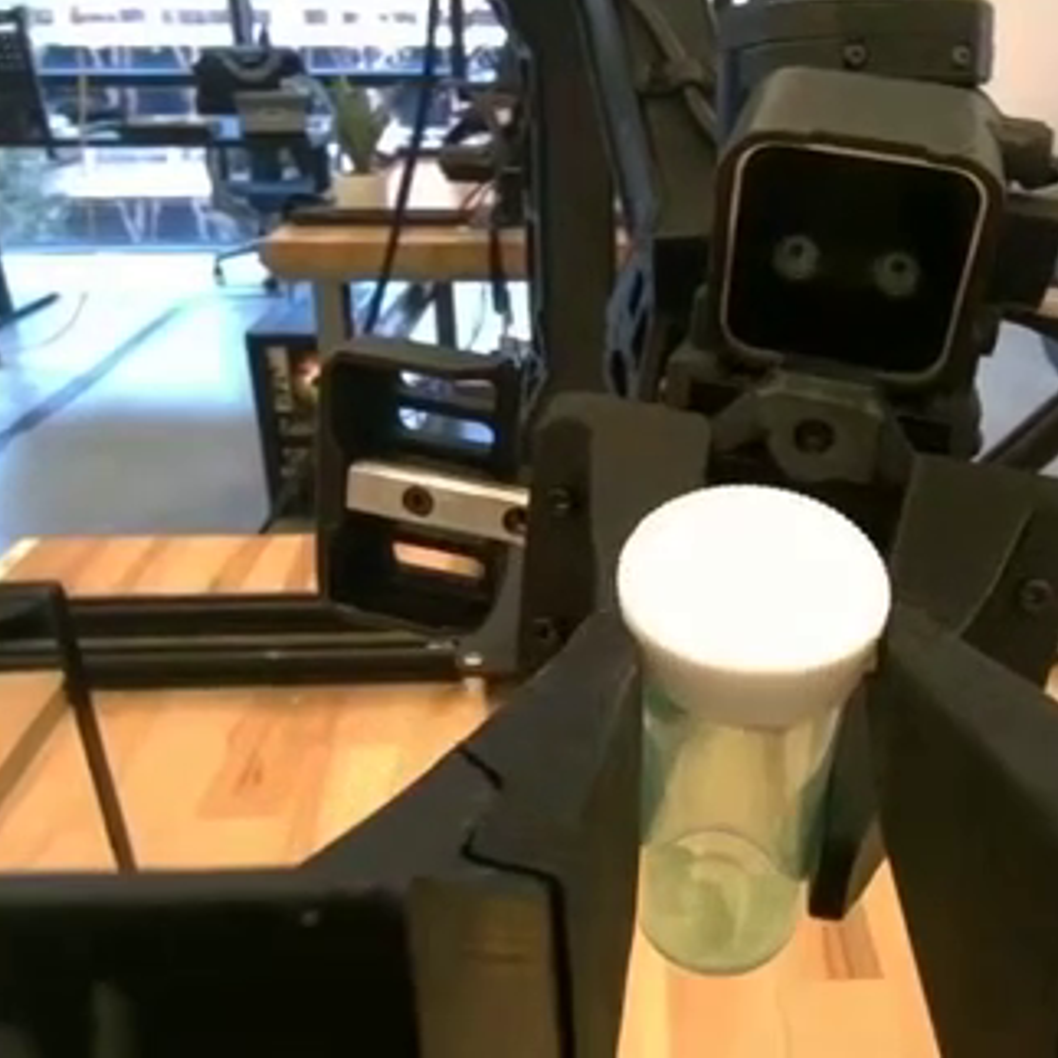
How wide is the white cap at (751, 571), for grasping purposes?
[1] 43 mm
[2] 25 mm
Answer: [2]
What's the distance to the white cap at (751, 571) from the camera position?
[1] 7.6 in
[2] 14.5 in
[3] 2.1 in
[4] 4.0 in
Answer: [4]
